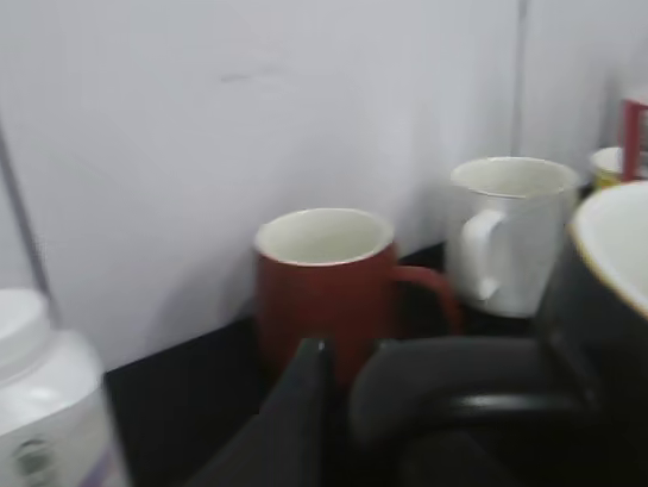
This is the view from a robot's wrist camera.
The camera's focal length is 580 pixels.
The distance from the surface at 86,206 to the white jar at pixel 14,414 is 16.4 centimetres.
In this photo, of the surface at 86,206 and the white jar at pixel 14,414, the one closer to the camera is the white jar at pixel 14,414.
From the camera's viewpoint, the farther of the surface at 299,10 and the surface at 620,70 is the surface at 620,70.
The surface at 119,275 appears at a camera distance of 36.4 centimetres.
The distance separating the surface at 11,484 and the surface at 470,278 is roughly 27.6 centimetres.
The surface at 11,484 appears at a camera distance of 20.4 centimetres.
